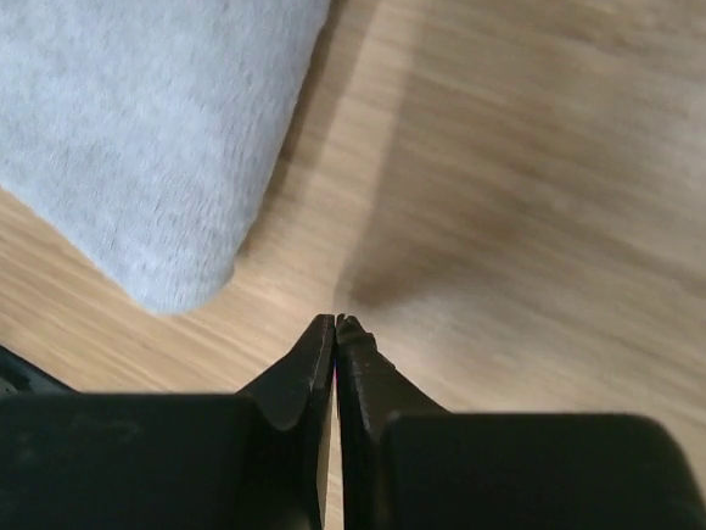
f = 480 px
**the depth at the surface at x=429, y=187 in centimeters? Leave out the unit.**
12.0

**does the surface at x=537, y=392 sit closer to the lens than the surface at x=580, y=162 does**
no

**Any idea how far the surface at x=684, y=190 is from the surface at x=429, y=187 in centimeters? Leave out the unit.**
5.4

